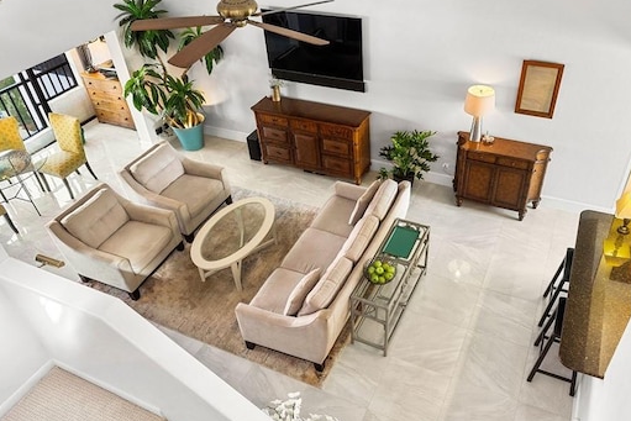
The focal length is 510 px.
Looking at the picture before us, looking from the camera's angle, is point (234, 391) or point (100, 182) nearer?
point (234, 391)

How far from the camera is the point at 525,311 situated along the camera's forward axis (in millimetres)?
4725

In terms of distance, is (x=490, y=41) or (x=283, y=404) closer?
(x=283, y=404)

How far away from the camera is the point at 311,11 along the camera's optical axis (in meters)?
5.78

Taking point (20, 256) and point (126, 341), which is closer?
point (126, 341)

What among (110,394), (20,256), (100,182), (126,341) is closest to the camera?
(126,341)

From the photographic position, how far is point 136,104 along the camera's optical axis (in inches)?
269

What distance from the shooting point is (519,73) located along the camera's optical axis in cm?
513

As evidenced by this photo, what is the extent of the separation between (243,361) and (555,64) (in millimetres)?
4128

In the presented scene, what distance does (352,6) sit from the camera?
5.56 metres

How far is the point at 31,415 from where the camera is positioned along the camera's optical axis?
3.47 m

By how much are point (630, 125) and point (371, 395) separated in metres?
3.68

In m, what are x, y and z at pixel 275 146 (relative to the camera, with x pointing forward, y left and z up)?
(6.79, 0.52, 0.86)

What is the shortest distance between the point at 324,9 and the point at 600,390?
15.3 feet

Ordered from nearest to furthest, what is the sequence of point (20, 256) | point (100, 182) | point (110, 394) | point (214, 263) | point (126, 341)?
point (126, 341) < point (110, 394) < point (214, 263) < point (20, 256) < point (100, 182)

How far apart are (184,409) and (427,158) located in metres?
3.94

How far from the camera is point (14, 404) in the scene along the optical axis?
3552 mm

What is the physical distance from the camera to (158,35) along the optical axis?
22.1 ft

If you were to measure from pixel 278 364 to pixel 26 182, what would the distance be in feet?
16.0

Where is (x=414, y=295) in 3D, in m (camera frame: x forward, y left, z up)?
(5.01, -0.99, -0.85)

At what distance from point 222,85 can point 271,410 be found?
471 centimetres

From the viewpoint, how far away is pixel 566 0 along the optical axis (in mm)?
4555

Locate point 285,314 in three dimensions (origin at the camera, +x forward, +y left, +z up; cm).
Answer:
(424, 24, -86)
